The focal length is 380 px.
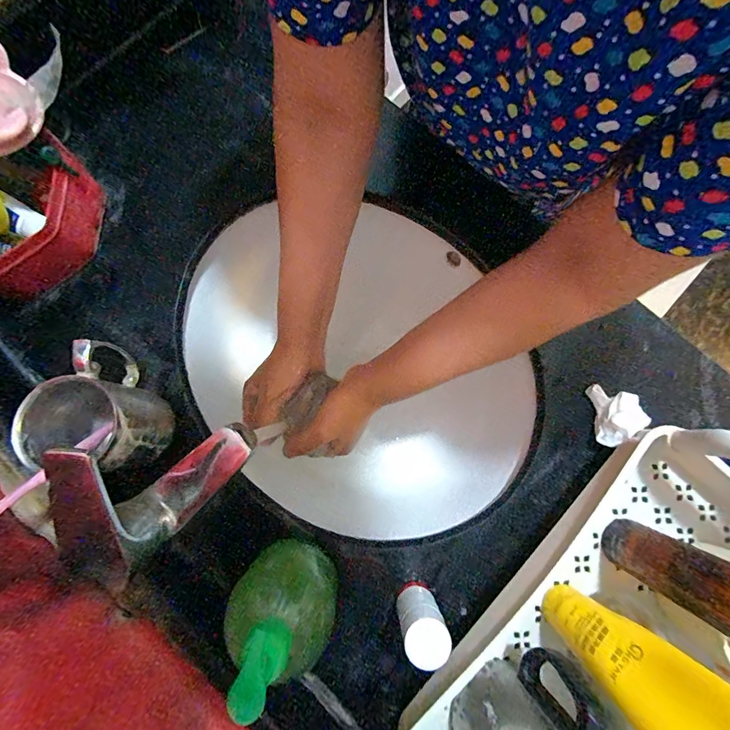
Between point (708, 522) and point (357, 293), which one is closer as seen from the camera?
point (708, 522)

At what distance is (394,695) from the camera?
1.119ft

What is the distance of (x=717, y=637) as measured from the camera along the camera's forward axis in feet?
0.892

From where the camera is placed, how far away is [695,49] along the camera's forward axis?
0.162 m

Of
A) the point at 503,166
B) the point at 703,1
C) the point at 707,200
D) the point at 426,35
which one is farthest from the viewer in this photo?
the point at 503,166

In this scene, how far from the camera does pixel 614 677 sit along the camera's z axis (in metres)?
0.251

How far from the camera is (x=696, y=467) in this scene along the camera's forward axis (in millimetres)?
362

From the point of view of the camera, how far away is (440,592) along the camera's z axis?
1.192 ft

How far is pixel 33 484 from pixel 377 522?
0.346 metres

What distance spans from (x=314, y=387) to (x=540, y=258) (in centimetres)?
23.8

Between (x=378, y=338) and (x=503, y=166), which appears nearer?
(x=503, y=166)

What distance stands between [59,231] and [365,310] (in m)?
0.362

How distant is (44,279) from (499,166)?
0.456 meters

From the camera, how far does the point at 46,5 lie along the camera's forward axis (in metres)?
0.394

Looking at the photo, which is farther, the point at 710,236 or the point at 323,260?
the point at 323,260

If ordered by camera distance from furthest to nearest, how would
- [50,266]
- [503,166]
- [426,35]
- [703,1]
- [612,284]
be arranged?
[50,266], [503,166], [612,284], [426,35], [703,1]

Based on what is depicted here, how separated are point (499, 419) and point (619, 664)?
0.806 ft

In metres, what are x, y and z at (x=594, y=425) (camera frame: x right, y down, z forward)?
(0.233, 0.062, 0.389)

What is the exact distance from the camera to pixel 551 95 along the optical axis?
0.226 meters

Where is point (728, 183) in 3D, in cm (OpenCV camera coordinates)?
(17.4, -8.7, 18.3)

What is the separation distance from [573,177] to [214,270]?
0.396 m

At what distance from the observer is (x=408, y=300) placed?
0.560 metres

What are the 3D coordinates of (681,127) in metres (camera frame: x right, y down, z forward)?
(0.159, -0.119, 0.192)
